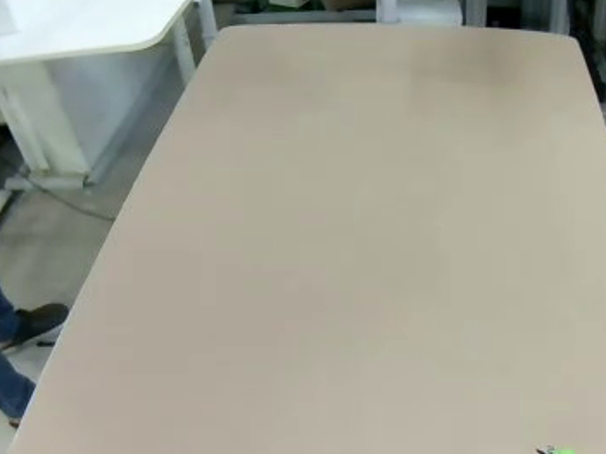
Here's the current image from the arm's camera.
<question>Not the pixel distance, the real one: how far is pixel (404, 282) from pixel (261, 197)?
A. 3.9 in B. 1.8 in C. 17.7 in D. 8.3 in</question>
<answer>D.</answer>
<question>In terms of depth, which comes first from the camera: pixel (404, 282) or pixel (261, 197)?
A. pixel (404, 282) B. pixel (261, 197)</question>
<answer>A.</answer>
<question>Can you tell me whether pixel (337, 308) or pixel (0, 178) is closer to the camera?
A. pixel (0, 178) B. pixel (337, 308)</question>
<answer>B.</answer>
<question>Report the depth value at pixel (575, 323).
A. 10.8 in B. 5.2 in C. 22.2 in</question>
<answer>C.</answer>
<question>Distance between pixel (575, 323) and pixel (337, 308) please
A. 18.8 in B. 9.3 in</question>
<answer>B.</answer>
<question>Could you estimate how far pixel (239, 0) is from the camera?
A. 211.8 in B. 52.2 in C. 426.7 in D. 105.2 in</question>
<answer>D.</answer>
